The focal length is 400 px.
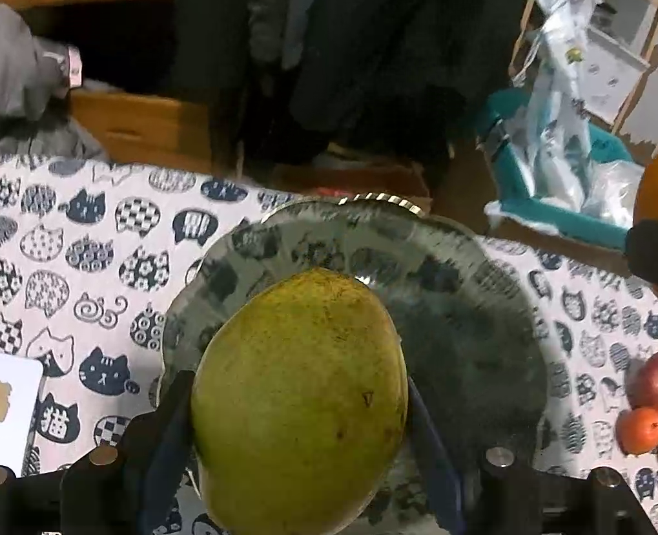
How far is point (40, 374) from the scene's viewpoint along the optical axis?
21.8cm

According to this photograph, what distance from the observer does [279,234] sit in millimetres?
309

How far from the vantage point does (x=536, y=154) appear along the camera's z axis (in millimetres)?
516

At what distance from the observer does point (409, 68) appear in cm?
52.5

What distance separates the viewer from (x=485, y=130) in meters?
0.547

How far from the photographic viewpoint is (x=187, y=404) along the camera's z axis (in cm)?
9.3

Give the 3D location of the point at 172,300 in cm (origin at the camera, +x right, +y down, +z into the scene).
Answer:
(-11.6, 2.5, 27.8)

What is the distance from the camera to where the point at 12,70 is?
1.363ft

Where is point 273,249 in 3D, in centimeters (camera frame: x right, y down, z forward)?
(-4.3, -1.4, 30.6)

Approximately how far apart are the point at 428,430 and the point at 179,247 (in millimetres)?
258

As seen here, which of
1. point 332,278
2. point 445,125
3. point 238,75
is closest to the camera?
point 332,278

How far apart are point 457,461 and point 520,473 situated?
0.015 m

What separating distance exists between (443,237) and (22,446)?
13.41 inches

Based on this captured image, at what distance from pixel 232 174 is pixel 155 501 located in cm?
84.1

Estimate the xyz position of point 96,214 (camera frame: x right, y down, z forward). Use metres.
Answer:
(-0.198, -0.047, 0.296)

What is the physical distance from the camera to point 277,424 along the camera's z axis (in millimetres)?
79

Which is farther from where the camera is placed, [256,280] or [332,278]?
[256,280]

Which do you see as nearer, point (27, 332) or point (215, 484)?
point (215, 484)

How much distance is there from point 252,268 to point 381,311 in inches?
8.16

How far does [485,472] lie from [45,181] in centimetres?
39.2

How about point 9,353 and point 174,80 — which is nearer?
point 9,353

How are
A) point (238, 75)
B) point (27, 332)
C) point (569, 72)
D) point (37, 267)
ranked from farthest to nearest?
point (238, 75) > point (569, 72) > point (37, 267) > point (27, 332)

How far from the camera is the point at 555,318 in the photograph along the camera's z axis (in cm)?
31.4
